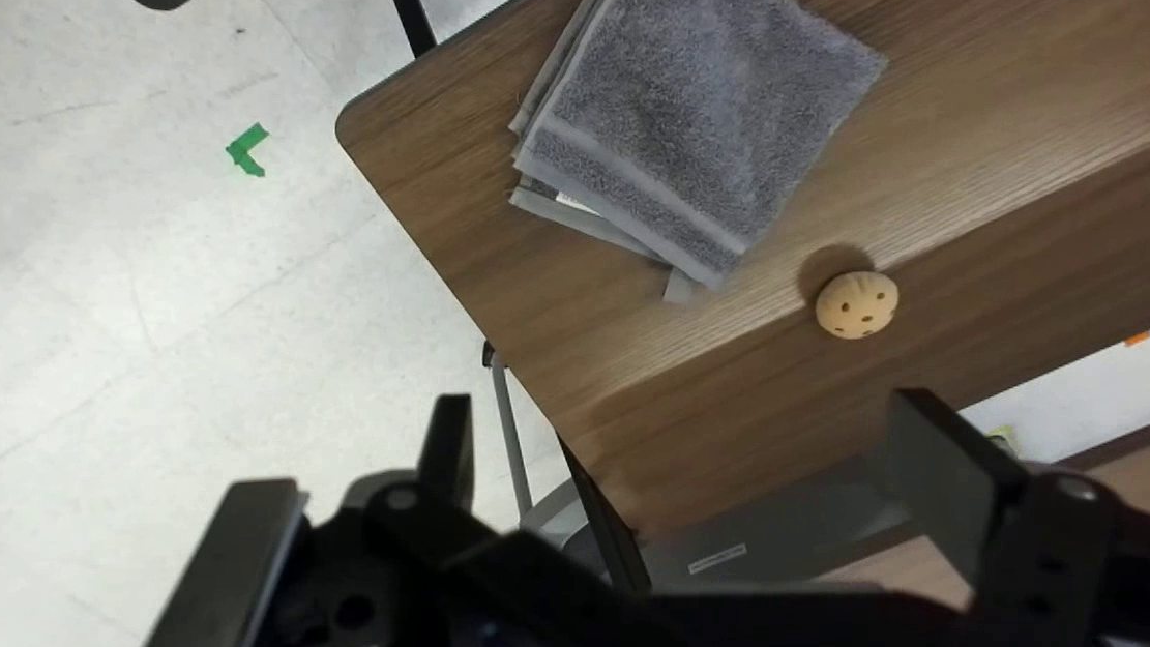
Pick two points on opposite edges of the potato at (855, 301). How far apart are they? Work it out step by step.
Real size ≈ 5.0 cm
Edges: (853, 271), (859, 339)
Size in pixels = √((859 - 853)² + (339 - 271)²) = 68 px
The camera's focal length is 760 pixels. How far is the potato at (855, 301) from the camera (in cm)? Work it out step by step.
Depth = focal length · real size / size in pixels = 760 · 5.0 / 68 = 55.9 cm
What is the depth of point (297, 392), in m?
1.511
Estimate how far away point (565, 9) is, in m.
0.440
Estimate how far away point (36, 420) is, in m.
1.492
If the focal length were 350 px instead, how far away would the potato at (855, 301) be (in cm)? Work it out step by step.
Depth = focal length · real size / size in pixels = 350 · 5.0 / 68 = 25.7 cm
